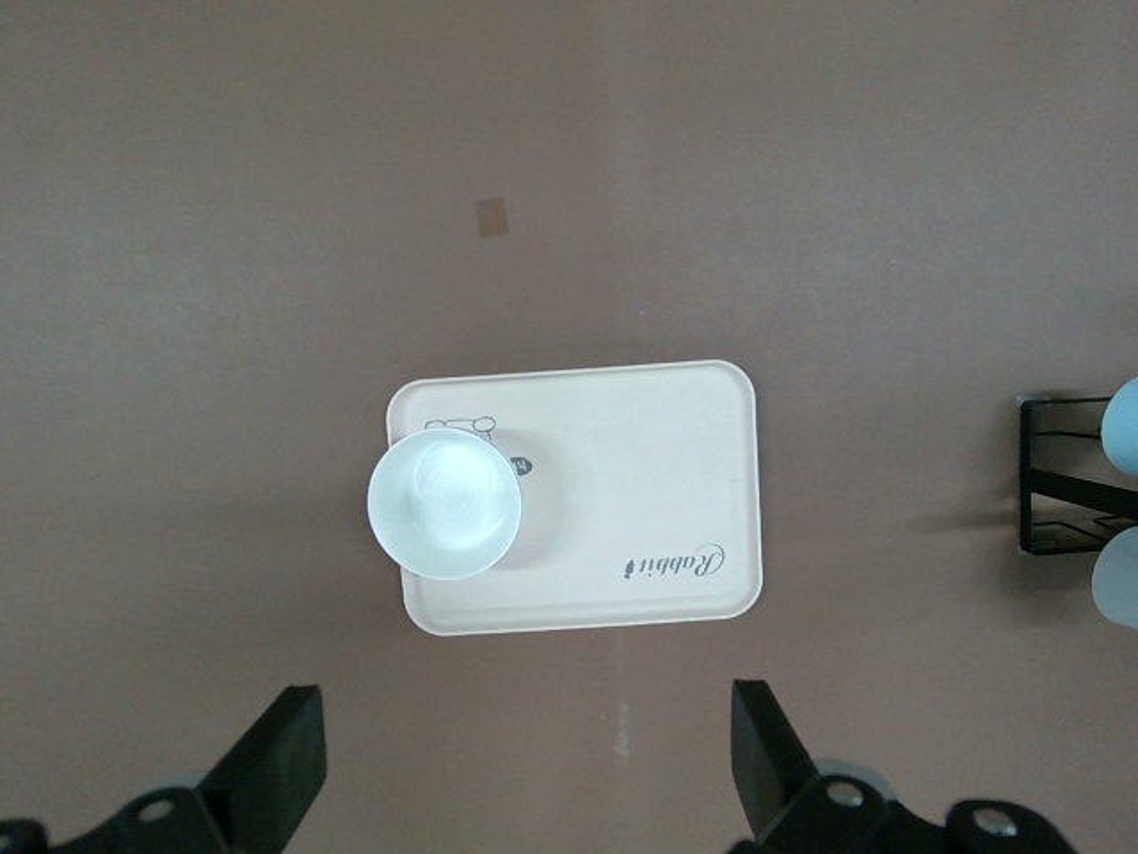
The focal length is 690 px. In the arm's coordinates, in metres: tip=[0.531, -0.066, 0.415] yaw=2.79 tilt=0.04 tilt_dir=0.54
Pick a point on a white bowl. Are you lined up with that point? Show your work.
White bowl: pixel (445, 493)
Where the gripper would land: (577, 447)
Gap right in the image ≈ -0.109 m
Gap up in the image ≈ -0.035 m
Image right, in the arm's axes = (cos(yaw), sin(yaw)) = (cos(2.79), sin(2.79)) = (-0.939, 0.344)
Image up, in the arm's axes = (-sin(yaw), cos(yaw)) = (-0.344, -0.939)
Move = gap right * image right + gap up * image up = -0.109 * (-0.939, 0.344) + (-0.035) * (-0.344, -0.939) = (0.114, -0.005) m
Target = tip + move = (0.531, -0.066) + (0.114, -0.005) = (0.645, -0.071) m
Length of the move = sqrt(0.114^2 + (-0.005)^2) = 0.114 m
Lined up (within 0.02 m)? 0.114 >= 0.02, so no
